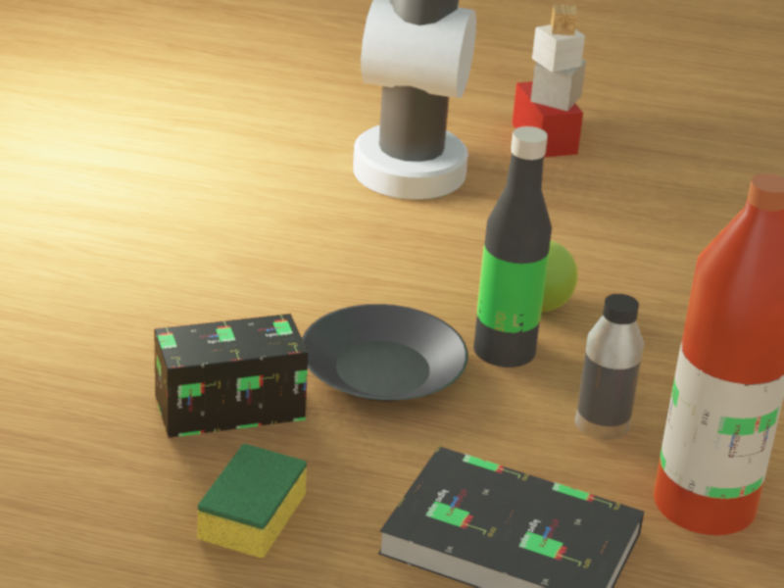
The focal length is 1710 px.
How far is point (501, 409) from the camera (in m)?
1.556
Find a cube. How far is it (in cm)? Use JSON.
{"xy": [563, 20], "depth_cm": 191.3}
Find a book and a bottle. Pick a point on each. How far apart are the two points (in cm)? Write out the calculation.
Book: pixel (508, 528), depth ≈ 137.8 cm
Bottle: pixel (728, 373), depth ≈ 133.9 cm
Gap in the image plane ≈ 21.2 cm
Depth gap = 137.8 − 133.9 = 3.9 cm
Total distance = √(gap in the image plane² + depth gap²) = √(21.2² + 3.9²) = 21.6 cm
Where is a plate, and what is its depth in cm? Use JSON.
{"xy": [384, 352], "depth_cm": 161.4}
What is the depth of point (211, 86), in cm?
207.2
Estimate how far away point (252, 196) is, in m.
1.854
